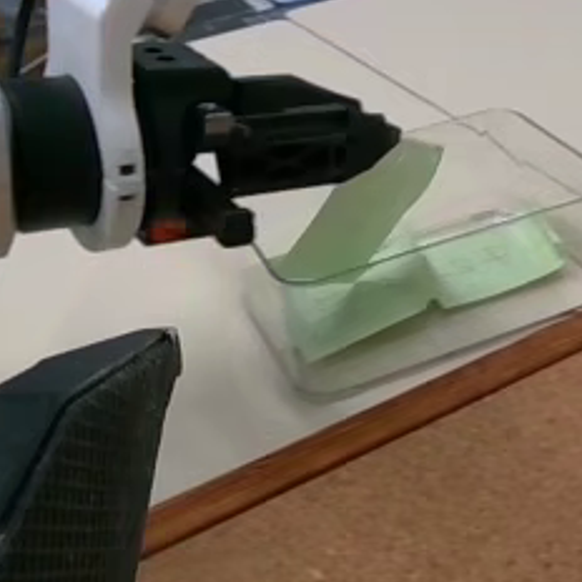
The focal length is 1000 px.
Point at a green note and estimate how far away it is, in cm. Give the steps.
Pixel: (362, 211)
Edges: (309, 280), (416, 143)
Span in pixels = √((416 - 309)² + (280 - 143)²) = 174 px
Actual span ≈ 7.0 cm
Distance from the camera = focal length × actual span / span in pixels = 1000 × 7.0 / 174 = 40.2 cm
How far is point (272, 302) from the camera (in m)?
0.42
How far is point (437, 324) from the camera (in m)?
0.40
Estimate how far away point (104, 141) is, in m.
0.30
